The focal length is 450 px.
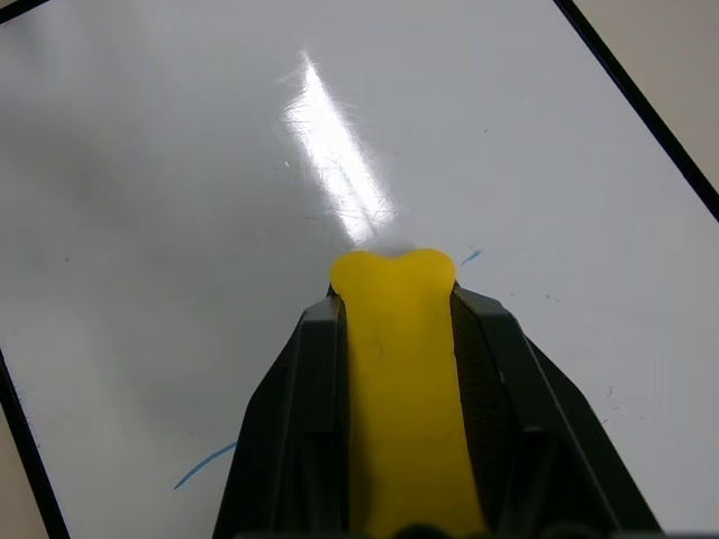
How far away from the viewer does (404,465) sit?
0.081m

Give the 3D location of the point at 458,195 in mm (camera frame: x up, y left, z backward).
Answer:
(22, -31, -131)

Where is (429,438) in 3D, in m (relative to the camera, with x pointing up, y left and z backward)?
(-0.032, -0.014, -0.083)

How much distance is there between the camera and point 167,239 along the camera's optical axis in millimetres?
124

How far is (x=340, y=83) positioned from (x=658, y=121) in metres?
0.099

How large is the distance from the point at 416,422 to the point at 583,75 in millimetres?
121

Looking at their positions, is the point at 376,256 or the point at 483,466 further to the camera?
the point at 376,256

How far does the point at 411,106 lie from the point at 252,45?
0.173 feet

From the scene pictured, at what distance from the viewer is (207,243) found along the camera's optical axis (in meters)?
0.124

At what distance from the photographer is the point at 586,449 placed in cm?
6.0

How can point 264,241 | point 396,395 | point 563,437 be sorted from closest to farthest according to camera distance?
1. point 563,437
2. point 396,395
3. point 264,241

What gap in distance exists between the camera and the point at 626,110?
0.447 ft

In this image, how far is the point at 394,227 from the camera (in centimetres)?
12.8

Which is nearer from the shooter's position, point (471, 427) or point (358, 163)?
point (471, 427)

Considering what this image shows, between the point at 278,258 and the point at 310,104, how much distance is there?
4.9 cm

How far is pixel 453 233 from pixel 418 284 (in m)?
0.035

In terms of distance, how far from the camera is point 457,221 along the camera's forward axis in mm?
129

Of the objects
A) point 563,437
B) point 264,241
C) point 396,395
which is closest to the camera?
point 563,437

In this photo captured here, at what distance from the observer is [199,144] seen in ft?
0.426

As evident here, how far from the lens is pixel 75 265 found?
12.1 centimetres

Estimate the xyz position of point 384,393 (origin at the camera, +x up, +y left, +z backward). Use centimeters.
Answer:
(-2.5, -0.6, -8.7)
